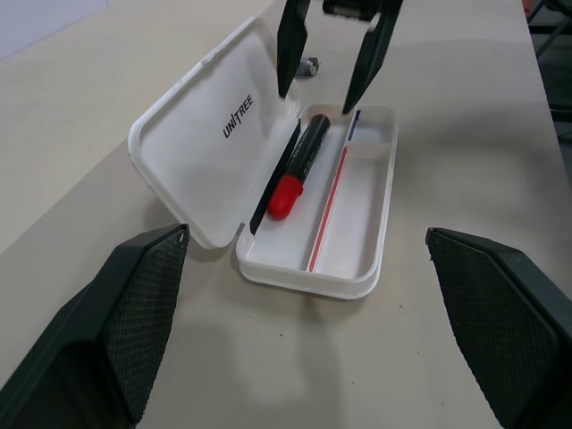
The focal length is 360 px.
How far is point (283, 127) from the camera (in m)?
0.30
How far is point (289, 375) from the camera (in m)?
0.17
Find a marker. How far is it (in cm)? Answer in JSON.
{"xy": [289, 189], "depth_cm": 24.5}
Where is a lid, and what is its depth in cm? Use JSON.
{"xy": [207, 145], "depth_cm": 21.0}
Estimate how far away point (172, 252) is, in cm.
9.1
